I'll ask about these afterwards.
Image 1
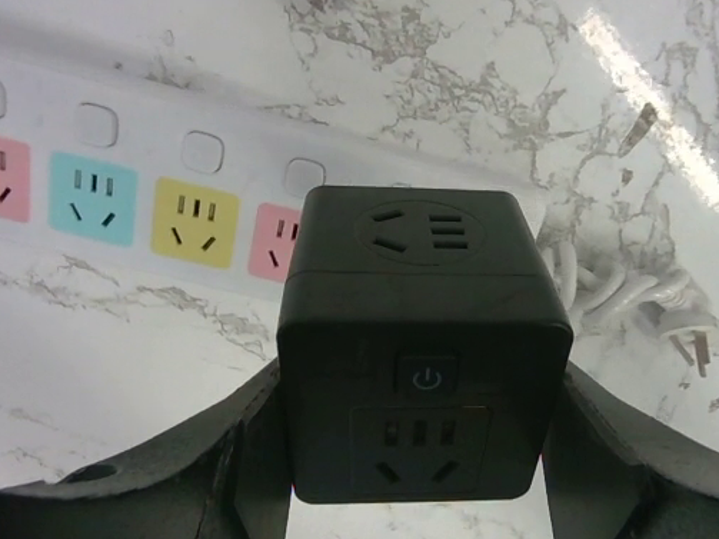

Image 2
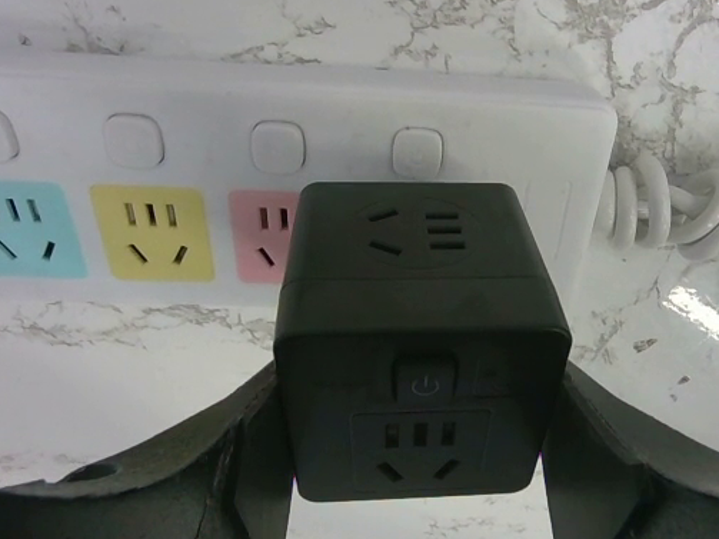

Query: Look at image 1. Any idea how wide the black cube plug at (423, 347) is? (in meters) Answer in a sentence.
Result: Side to side, the width of the black cube plug at (423, 347) is about 0.057 m.
